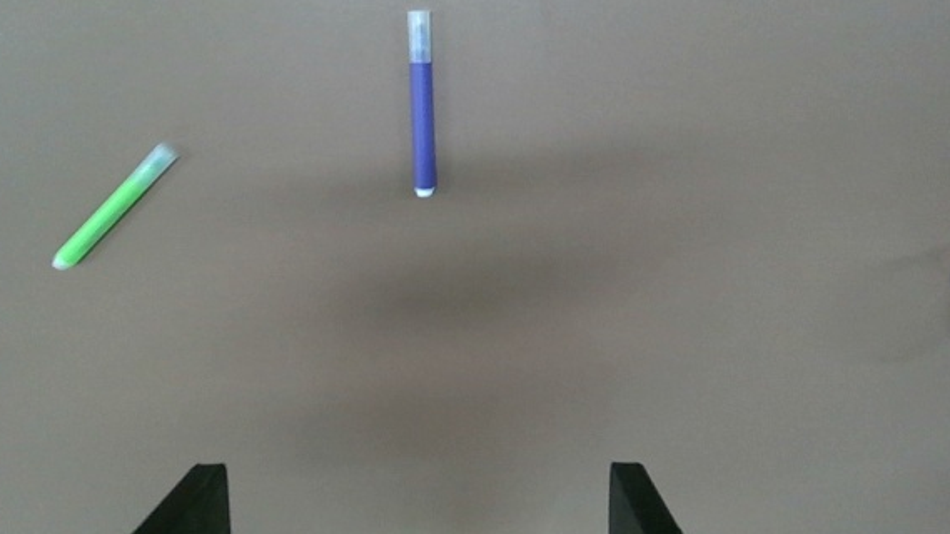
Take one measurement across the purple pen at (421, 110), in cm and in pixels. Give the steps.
True size ≈ 13.1 cm
Opposite edges: (418, 10), (425, 195)
Size in the image = √((425 − 418)² + (195 − 10)²) = 185 px
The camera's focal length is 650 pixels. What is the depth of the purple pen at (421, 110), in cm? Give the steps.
Distance = focal length × true size ÷ size in the image = 650 × 13.1 ÷ 185 = 46.0 cm
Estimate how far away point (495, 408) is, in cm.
54.2
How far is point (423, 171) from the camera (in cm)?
47.9
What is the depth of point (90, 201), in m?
0.493
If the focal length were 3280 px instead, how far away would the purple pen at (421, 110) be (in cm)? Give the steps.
Distance = focal length × true size ÷ size in the image = 3280 × 13.1 ÷ 185 = 232.3 cm
